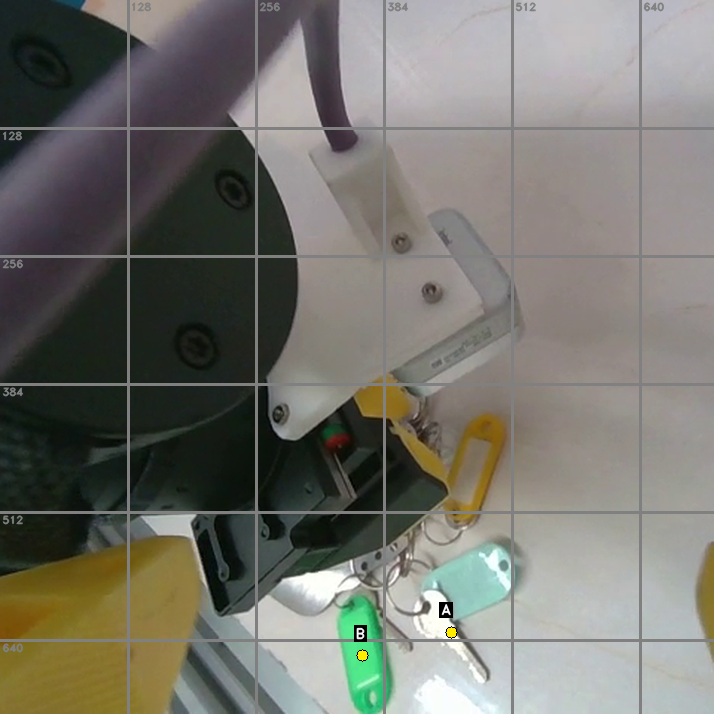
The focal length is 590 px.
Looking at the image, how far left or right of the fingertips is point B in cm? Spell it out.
Left: four centimetres
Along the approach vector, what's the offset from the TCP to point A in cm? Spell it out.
Nine centimetres
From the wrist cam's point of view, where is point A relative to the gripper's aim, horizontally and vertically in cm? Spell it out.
Right: zero centimetres and down: thirteen centimetres
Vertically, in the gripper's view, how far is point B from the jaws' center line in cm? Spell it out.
Down: sixteen centimetres
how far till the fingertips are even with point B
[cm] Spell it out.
Ten centimetres
